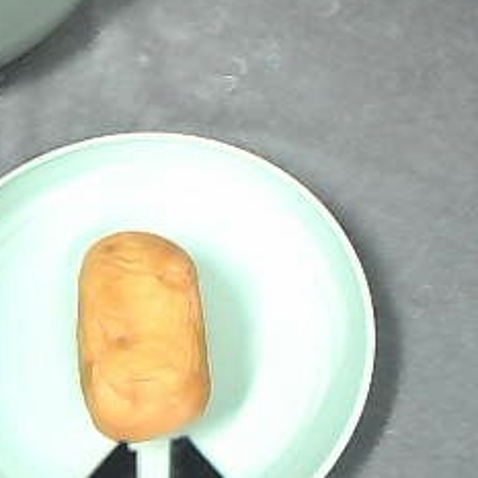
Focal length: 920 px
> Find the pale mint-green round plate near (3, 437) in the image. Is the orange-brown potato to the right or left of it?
Right
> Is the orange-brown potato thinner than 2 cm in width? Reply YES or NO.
NO
